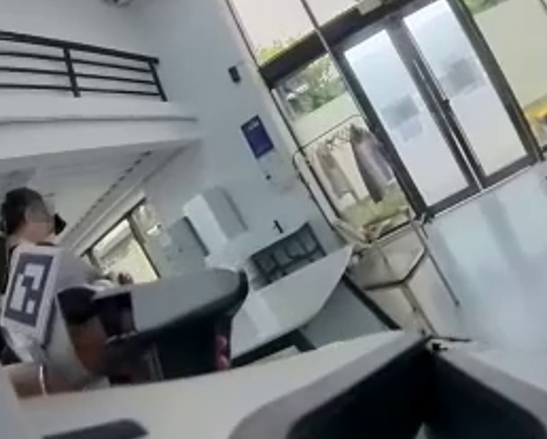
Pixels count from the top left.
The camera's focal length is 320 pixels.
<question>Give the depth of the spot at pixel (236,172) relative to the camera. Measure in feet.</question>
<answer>13.9</answer>
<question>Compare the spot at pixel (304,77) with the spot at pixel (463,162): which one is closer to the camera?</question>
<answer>spot at pixel (463,162)</answer>
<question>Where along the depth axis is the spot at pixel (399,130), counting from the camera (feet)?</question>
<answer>11.4</answer>
